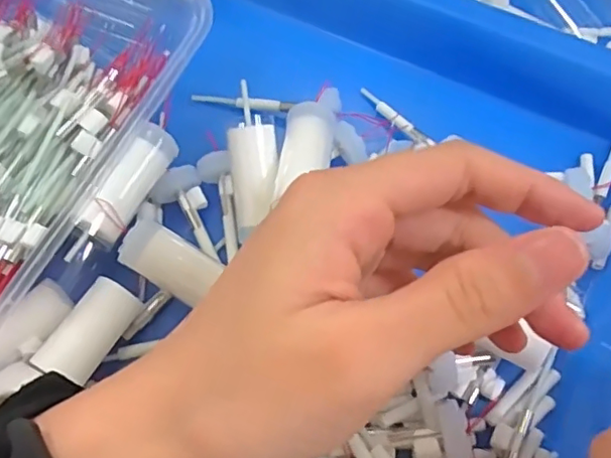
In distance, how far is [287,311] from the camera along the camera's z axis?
133mm

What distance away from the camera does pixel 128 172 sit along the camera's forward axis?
22.9 centimetres

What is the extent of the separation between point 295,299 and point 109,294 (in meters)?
0.12

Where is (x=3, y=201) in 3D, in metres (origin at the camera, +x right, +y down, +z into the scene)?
(-0.108, -0.010, 0.210)

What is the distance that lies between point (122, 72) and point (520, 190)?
0.18 meters

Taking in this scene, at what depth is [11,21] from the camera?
238 millimetres

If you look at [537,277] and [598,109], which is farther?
[598,109]

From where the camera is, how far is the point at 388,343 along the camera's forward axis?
12.6cm

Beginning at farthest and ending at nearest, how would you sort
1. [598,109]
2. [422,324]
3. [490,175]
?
[598,109]
[490,175]
[422,324]

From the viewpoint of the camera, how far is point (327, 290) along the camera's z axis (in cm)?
13.6

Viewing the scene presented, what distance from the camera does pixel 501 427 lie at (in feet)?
0.71

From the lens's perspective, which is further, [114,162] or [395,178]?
[114,162]

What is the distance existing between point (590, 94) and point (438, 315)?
19.9 centimetres

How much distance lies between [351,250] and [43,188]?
0.13m

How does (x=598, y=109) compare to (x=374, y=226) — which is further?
(x=598, y=109)

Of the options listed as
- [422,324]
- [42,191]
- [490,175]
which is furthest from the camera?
[42,191]

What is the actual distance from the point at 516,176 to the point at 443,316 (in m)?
0.05

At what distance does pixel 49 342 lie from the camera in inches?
8.48

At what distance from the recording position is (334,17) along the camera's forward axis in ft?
1.04

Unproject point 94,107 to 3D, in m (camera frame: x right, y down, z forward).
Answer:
(-0.080, -0.046, 0.222)

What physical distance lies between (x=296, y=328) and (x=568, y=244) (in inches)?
2.45

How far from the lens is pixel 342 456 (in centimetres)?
20.6

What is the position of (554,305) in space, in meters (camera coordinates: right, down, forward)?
(0.068, 0.021, 0.161)
